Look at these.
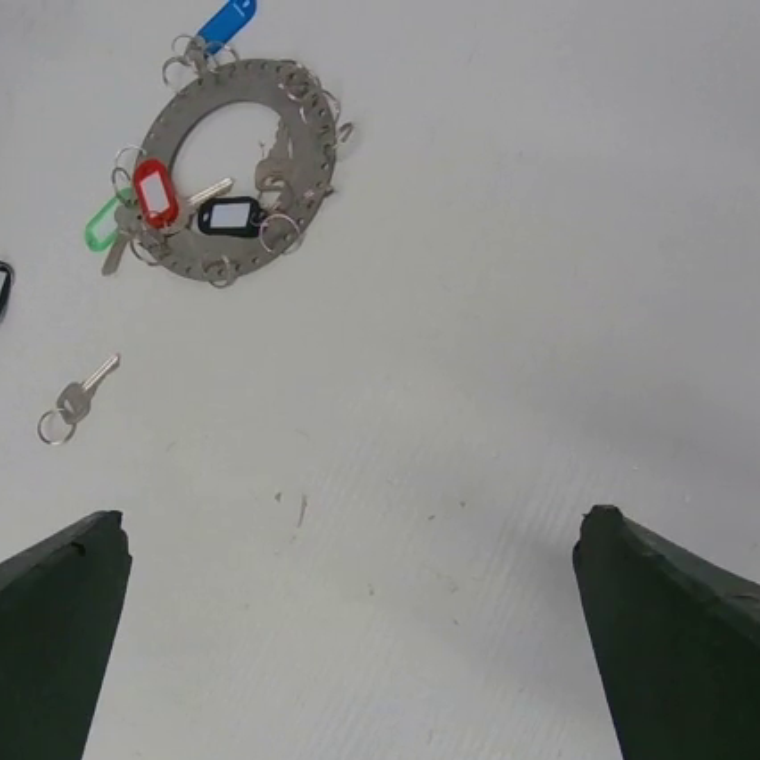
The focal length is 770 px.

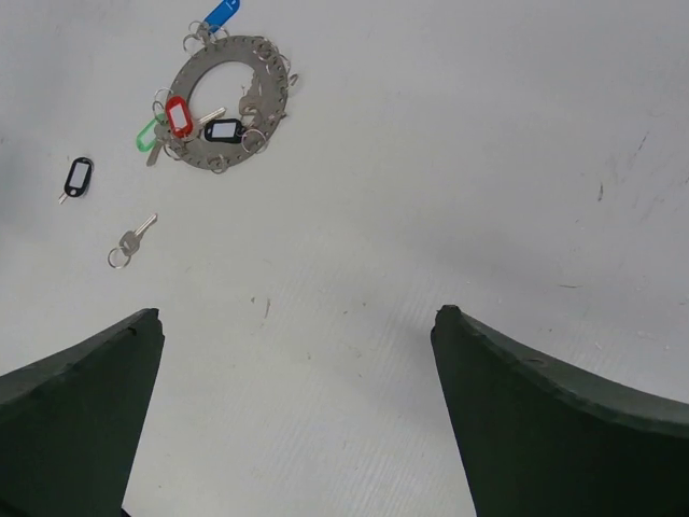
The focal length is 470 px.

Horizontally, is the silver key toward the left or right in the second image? Left
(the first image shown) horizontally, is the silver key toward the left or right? Left
